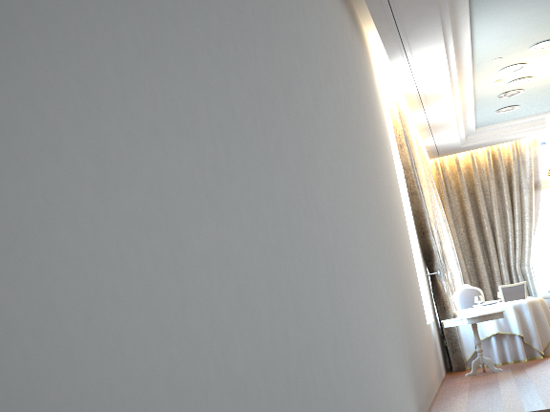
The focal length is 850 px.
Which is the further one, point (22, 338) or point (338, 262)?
point (338, 262)

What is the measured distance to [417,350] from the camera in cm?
861

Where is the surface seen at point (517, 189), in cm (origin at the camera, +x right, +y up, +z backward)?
(506, 33, -1813)

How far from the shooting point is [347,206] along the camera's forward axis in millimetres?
5746

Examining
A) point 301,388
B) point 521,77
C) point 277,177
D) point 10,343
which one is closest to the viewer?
point 10,343

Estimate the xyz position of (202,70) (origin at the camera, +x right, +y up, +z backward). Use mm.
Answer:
(-247, 459, -2877)

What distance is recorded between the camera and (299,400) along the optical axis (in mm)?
3240

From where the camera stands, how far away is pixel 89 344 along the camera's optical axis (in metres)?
1.63

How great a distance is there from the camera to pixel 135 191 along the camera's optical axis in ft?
6.69

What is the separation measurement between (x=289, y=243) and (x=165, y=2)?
53.8 inches

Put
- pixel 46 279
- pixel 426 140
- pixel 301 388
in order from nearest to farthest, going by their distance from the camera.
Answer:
pixel 46 279
pixel 301 388
pixel 426 140

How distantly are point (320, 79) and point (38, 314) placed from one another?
449cm

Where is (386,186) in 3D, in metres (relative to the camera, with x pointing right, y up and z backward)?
(1.18, 0.20, -9.12)

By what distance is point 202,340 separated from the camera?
7.49 feet

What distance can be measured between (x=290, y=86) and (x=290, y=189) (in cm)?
82

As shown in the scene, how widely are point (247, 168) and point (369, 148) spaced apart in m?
5.05

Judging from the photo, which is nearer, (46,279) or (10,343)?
(10,343)

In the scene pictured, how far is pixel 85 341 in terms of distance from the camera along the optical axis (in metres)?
1.62

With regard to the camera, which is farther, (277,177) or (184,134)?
(277,177)

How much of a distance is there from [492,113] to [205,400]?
49.0 feet

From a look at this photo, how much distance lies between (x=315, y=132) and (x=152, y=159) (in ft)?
9.50

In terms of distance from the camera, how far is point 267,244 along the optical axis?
326 centimetres

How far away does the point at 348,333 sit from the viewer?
4689 millimetres
